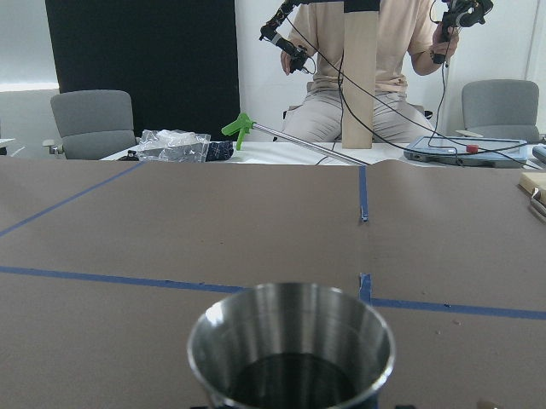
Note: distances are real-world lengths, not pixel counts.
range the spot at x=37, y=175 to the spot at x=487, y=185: 72 cm
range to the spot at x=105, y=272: 36 cm
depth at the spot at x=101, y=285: 34 cm
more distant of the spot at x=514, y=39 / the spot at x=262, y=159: The spot at x=514, y=39
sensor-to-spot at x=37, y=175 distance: 69 cm
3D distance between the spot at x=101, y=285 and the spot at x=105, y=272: 2 cm
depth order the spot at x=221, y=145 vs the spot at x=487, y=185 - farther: The spot at x=221, y=145
